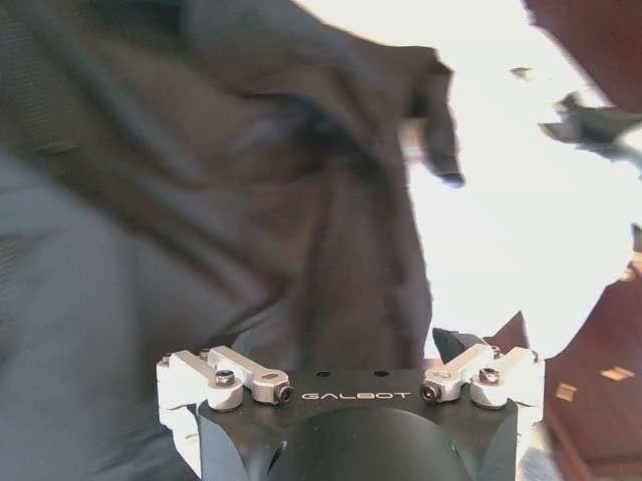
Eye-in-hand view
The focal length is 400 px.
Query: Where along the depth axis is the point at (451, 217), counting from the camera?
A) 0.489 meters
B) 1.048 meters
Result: A
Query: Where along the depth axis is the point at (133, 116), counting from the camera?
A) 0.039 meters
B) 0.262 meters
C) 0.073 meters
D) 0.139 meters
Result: B
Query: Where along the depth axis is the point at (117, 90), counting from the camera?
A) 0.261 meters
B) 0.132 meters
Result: A
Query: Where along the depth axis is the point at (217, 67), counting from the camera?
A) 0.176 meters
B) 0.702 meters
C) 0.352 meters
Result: C
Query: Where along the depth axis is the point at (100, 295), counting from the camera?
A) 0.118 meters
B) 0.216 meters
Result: B
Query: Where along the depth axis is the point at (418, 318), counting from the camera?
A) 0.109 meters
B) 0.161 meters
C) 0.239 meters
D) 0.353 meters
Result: D
